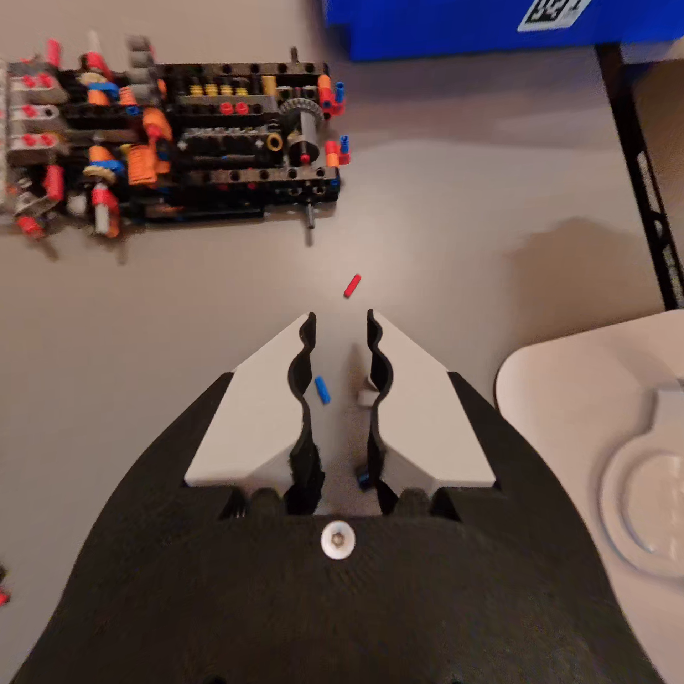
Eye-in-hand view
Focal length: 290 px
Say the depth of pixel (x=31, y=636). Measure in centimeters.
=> 15.3 centimeters.
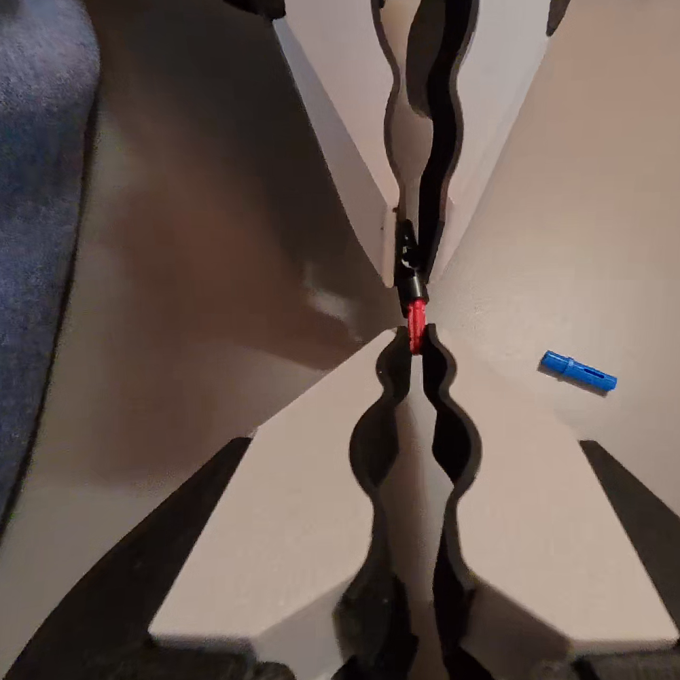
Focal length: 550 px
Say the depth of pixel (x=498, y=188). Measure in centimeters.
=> 19.8 centimeters.
